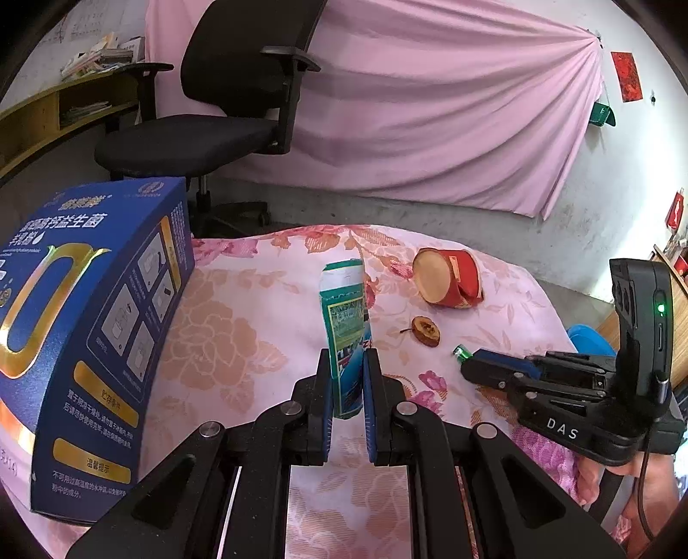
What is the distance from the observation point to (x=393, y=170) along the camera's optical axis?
36.19 inches

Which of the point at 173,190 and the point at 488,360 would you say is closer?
the point at 173,190

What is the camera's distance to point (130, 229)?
0.088 metres

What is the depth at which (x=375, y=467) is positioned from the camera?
0.357 feet

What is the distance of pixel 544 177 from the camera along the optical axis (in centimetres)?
87.1

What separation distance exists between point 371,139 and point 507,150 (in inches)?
22.41

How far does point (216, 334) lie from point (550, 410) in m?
0.198

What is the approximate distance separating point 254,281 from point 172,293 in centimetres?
6.2

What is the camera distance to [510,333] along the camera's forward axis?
232mm

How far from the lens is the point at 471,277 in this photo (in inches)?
9.53

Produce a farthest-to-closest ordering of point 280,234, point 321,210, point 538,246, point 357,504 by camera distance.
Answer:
point 538,246 > point 321,210 > point 280,234 > point 357,504

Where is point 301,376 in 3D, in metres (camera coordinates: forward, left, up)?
(0.139, 0.024, -0.047)

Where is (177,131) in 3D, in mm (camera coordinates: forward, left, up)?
(436, 388, 367)

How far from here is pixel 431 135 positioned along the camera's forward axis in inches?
32.55

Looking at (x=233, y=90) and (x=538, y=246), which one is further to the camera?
(x=538, y=246)

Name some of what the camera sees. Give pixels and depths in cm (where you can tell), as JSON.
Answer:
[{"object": "black office chair", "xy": [232, 107], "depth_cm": 67.4}, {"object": "pink curtain", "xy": [430, 107], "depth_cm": 75.0}, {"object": "wooden shelf", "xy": [52, 116]}, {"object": "blue carton", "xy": [86, 336]}]

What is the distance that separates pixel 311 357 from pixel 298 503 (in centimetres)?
8.3

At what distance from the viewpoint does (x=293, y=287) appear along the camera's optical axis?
0.193 metres
